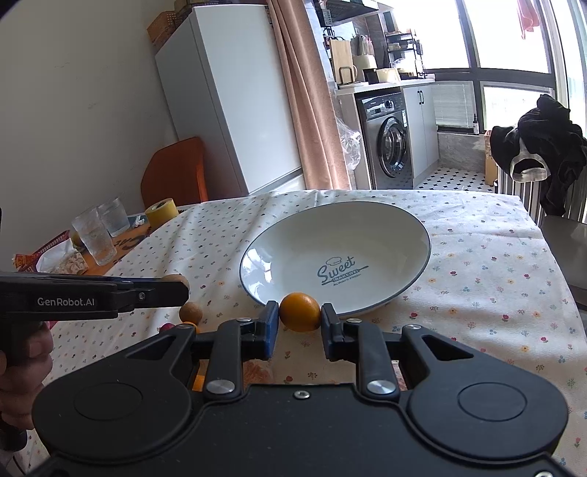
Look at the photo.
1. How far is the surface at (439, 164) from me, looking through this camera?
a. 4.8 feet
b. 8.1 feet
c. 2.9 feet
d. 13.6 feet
b
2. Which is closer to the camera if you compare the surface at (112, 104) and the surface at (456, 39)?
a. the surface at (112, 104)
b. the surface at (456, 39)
a
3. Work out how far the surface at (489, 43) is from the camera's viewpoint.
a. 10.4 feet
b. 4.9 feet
b
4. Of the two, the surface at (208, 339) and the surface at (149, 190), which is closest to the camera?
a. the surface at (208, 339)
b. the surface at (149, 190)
a
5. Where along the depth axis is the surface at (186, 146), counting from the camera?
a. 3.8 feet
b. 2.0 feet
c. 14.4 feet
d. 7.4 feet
a
